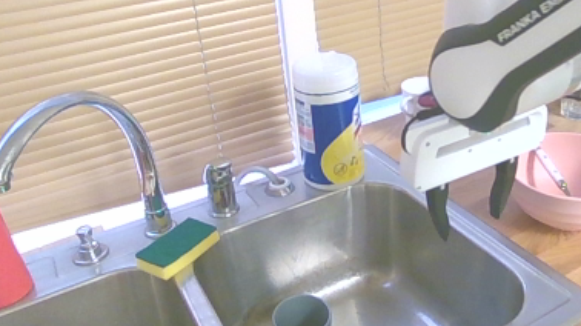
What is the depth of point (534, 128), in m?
0.762
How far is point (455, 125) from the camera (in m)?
0.697
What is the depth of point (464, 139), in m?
0.714
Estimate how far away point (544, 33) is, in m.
0.476
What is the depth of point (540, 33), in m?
0.479
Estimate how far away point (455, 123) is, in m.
0.698
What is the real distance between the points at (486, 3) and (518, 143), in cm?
21.4
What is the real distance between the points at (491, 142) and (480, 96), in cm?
21.5
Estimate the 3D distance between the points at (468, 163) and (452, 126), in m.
0.062
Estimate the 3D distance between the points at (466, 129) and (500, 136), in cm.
5.8
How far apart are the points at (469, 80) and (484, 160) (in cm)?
23.2
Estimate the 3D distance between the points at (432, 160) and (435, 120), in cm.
4.6
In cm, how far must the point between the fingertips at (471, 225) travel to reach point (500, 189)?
6.1
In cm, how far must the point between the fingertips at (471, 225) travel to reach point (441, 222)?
6.2
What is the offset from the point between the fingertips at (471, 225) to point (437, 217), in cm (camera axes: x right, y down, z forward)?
-4.9, -1.7, -3.4
